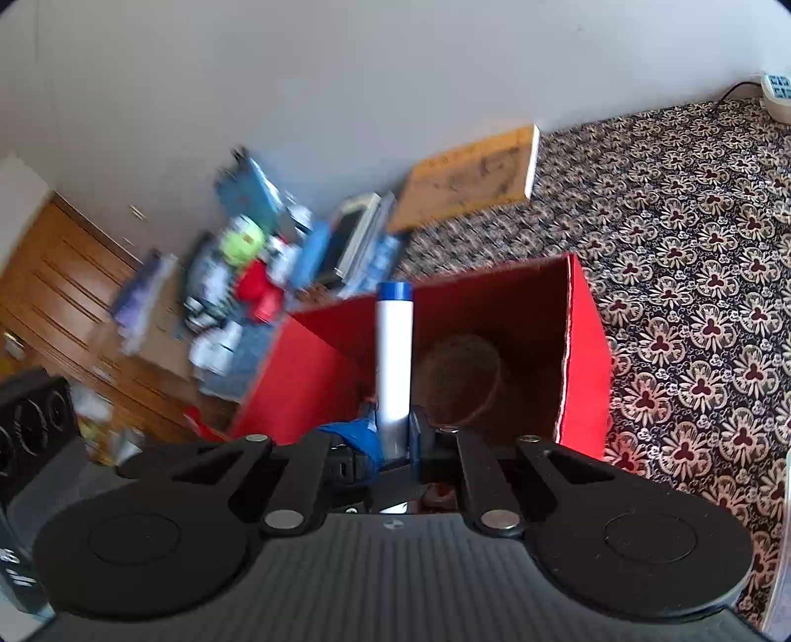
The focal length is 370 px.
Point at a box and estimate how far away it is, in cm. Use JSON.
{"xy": [584, 345], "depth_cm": 18.1}
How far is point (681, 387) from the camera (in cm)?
21.0
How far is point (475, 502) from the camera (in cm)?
6.1
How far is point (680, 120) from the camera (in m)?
0.320
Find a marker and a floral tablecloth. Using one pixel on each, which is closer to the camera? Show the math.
Marker: pixel (394, 356), depth ≈ 12.9 cm
Floral tablecloth: pixel (692, 246), depth ≈ 25.3 cm
Depths: 12.9 < 25.3
Closer to the camera: marker
